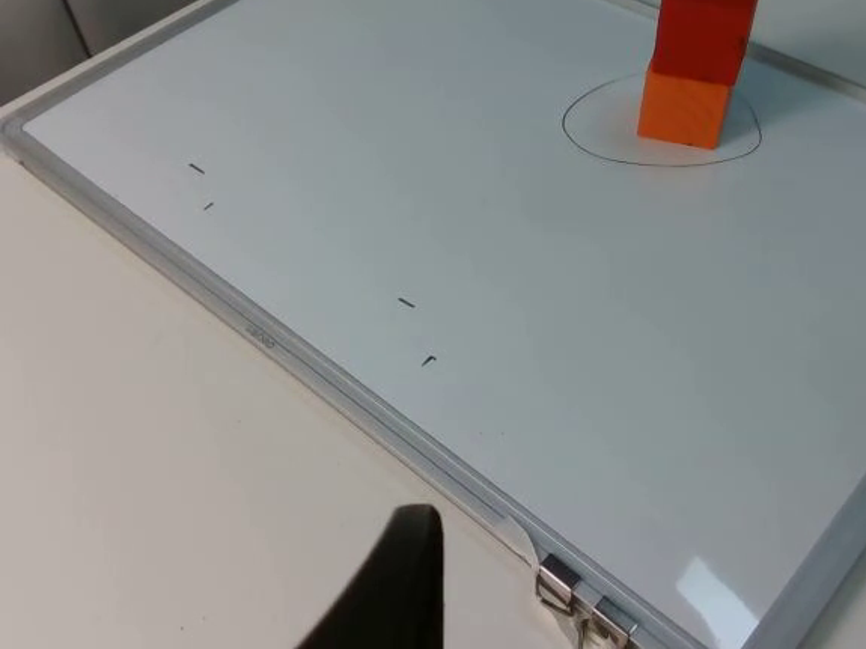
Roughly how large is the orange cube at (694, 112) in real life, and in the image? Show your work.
True size ≈ 4.9 cm
Endpoints: (643, 100), (723, 120)
Apparent size = √((723 - 643)² + (120 - 100)²) = 82 px
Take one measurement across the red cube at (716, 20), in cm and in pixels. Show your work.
True size ≈ 5.0 cm
Endpoints: (660, 9), (750, 27)
Apparent size = √((750 - 660)² + (27 - 9)²) = 92 px
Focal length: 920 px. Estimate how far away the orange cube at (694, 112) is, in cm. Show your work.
Depth = focal length · true size / apparent size = 920 · 4.9 / 82 = 55.0 cm
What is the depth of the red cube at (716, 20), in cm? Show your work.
Depth = focal length · true size / apparent size = 920 · 5.0 / 92 = 50.0 cm
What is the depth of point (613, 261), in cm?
52.3
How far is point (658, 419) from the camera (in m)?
0.45
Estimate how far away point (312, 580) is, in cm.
41.4
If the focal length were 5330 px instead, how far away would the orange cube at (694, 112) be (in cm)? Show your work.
Depth = focal length · true size / apparent size = 5330 · 4.9 / 82 = 318.5 cm
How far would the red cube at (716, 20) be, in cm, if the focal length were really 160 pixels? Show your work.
Depth = focal length · true size / apparent size = 160 · 5.0 / 92 = 8.7 cm
